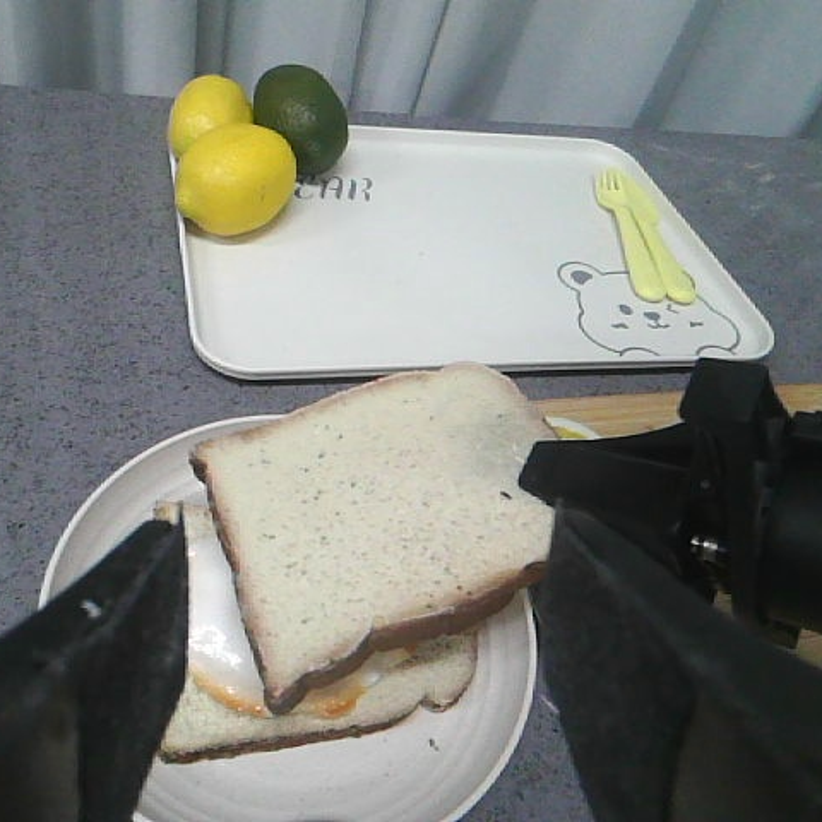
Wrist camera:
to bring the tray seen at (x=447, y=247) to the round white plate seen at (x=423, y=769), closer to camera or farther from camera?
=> closer
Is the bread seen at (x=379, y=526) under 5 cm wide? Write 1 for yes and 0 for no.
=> 0
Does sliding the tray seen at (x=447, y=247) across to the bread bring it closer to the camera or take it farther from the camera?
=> closer
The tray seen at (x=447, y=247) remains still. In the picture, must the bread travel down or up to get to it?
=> up
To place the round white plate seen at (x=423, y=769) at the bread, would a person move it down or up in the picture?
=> up
